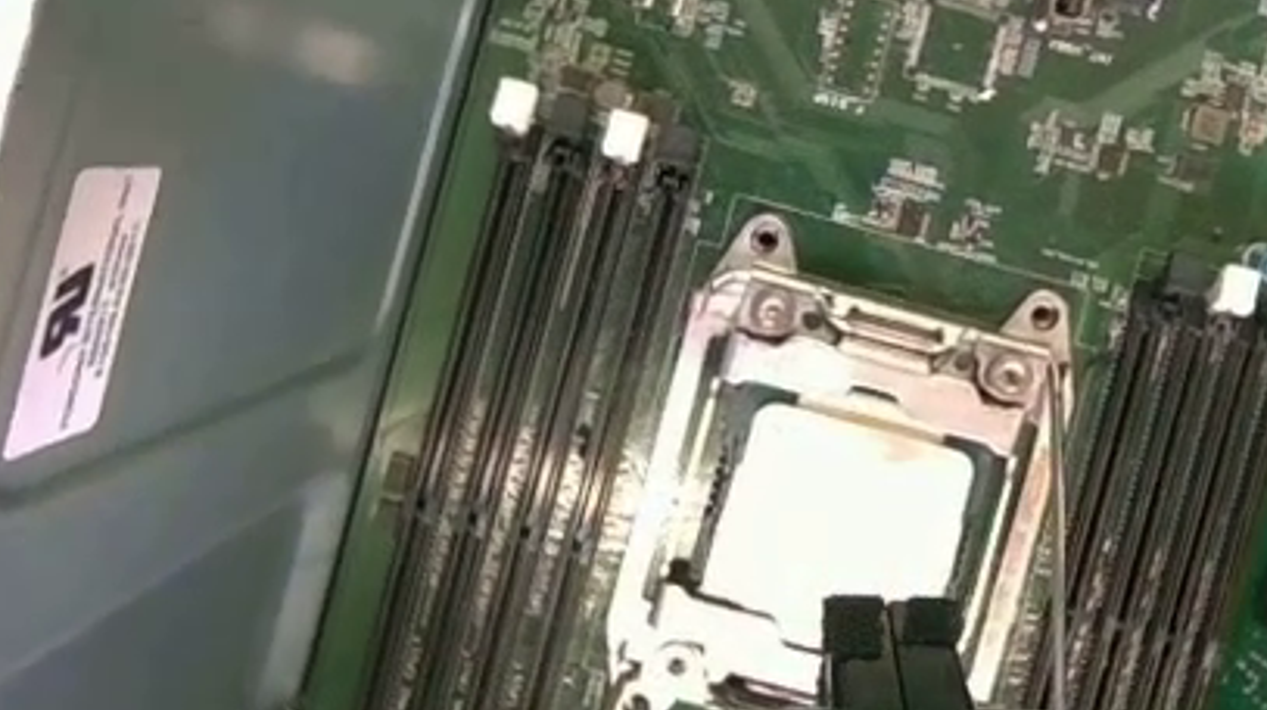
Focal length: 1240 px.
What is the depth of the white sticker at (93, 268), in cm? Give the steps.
Actual span ≈ 3.0 cm
Endpoints: (44, 450), (121, 168)
Span in pixels = √((121 − 44)² + (450 − 168)²) = 292 px
Depth = focal length × actual span / span in pixels = 1240 × 3.0 / 292 = 12.7 cm
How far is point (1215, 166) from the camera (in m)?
0.24
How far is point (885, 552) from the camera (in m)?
0.23
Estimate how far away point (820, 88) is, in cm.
23.8
